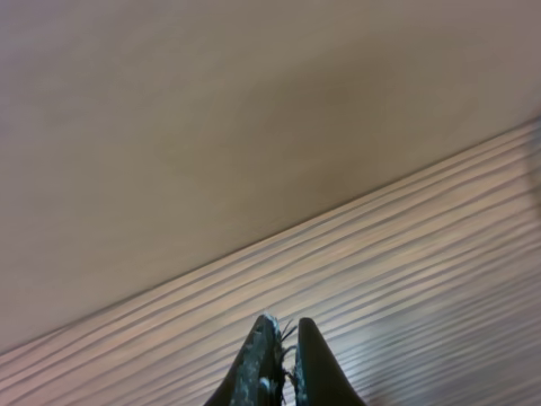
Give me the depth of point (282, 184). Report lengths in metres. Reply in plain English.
From where the picture was taken, point (282, 184) is about 0.219 metres away.
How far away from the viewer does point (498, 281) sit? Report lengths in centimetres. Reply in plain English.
The depth of point (498, 281) is 18.7 centimetres.
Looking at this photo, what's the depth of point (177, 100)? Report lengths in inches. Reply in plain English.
Relative to the camera, point (177, 100) sits at a depth of 6.3 inches.
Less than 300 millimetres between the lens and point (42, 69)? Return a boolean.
True
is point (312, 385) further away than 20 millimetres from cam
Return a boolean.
True
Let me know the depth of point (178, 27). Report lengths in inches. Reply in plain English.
Point (178, 27) has a depth from the camera of 5.3 inches.
